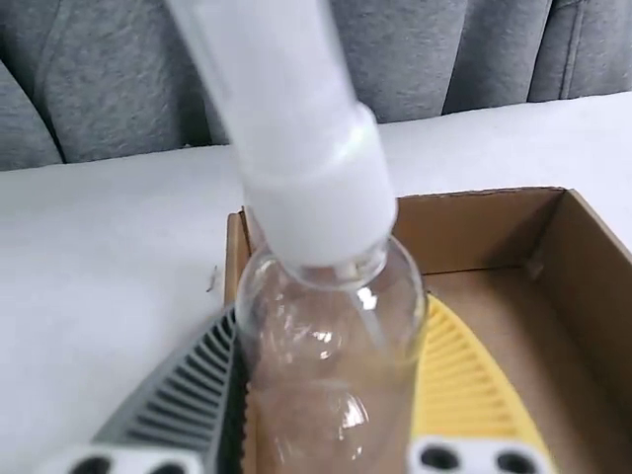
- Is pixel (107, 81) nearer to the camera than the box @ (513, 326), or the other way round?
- The box @ (513, 326) is nearer.
